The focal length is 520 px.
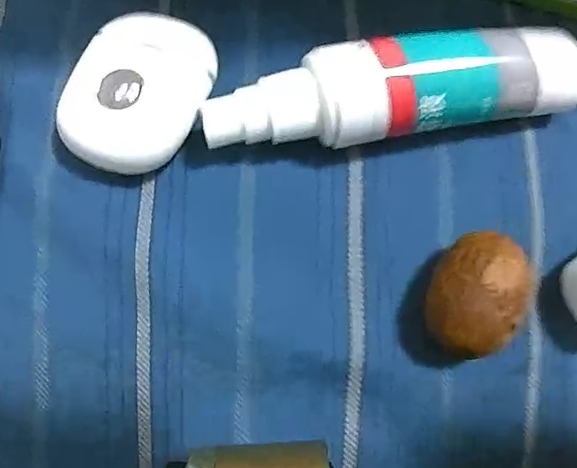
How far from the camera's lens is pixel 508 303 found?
142mm

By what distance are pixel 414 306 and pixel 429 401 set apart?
33 mm

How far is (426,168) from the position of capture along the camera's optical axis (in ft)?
0.575

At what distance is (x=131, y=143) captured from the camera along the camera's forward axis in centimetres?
15.6

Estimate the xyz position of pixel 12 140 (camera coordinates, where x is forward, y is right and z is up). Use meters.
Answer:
(0.167, -0.098, 0.038)

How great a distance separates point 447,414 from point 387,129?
0.096m

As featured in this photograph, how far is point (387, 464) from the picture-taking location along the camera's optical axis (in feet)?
0.518

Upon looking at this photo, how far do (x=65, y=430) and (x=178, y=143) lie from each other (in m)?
0.102

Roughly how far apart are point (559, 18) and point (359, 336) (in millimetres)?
168

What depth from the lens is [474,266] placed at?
0.146m

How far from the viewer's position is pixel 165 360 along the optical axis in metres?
0.158

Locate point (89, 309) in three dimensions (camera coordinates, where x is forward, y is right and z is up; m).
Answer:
(0.159, -0.065, -0.023)

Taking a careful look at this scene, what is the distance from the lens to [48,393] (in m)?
0.152

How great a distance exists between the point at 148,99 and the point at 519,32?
0.425 ft

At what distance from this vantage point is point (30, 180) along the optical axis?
6.48 inches

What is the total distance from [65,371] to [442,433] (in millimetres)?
130

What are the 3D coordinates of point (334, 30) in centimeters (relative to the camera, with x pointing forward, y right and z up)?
(18.2, 1.8, 7.7)

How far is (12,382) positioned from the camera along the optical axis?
0.152 meters
